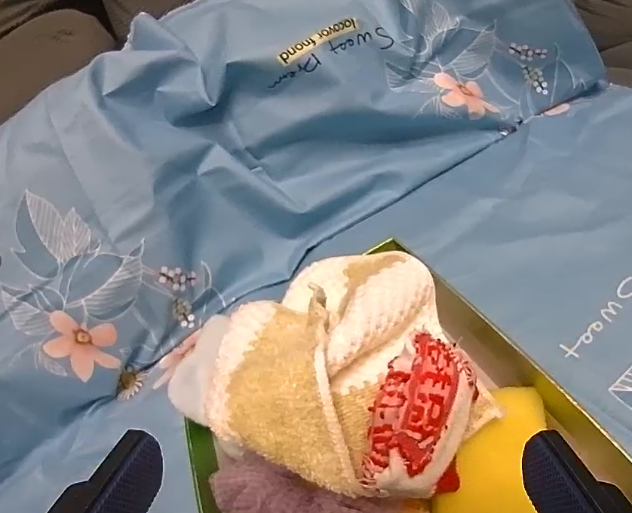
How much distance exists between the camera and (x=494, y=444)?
0.669ft

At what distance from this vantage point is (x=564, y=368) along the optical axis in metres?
0.271

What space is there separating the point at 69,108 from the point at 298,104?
0.849 feet

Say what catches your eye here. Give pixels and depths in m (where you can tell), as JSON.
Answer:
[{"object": "blue floral sheet", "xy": [271, 180], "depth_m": 0.545}, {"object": "green box", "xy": [604, 443], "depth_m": 0.168}, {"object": "purple mesh puff", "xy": [287, 502]}, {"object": "yellow sponge", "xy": [489, 502], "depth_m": 0.188}]

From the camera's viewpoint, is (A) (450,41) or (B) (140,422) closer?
(B) (140,422)

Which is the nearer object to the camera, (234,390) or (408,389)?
(408,389)

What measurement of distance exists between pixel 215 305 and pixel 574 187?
16.38 inches

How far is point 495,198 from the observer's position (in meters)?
0.458

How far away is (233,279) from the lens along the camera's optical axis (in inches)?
21.65

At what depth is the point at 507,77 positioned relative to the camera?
0.560 meters

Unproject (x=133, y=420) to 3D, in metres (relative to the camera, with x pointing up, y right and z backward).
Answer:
(-0.165, -0.192, -0.434)

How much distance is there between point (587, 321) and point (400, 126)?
328 millimetres

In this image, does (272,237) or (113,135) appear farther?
(272,237)

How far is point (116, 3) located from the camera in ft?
1.871

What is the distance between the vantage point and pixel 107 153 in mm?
451

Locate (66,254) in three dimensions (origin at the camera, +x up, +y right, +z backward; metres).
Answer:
(0.008, -0.271, -0.455)

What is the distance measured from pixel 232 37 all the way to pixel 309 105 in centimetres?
12.4

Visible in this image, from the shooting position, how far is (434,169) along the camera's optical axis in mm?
553
